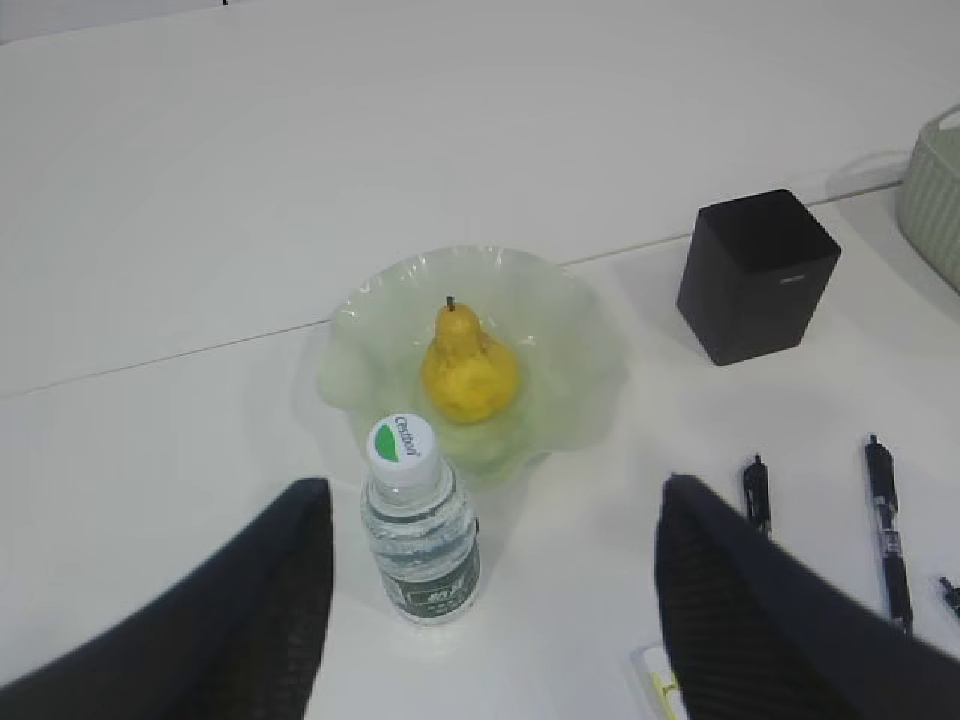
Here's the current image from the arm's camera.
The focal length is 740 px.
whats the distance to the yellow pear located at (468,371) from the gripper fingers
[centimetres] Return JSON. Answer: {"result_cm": 38.9}
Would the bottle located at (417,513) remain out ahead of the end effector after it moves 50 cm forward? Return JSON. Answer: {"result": false}
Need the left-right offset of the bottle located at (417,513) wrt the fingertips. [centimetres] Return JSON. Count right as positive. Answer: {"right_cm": -3.4}
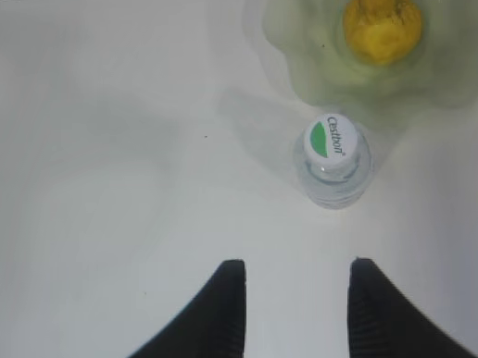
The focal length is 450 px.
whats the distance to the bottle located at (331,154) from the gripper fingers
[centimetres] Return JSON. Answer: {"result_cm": 14.9}
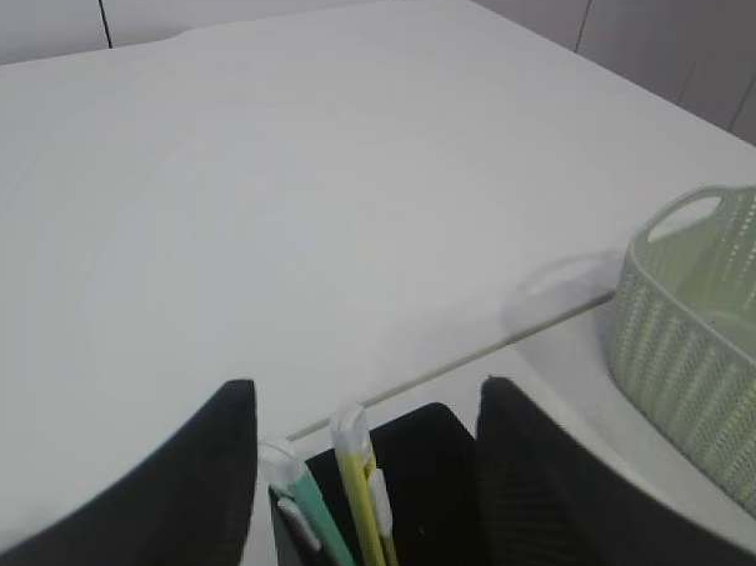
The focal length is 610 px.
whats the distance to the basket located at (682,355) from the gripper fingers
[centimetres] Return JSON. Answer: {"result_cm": 23.8}
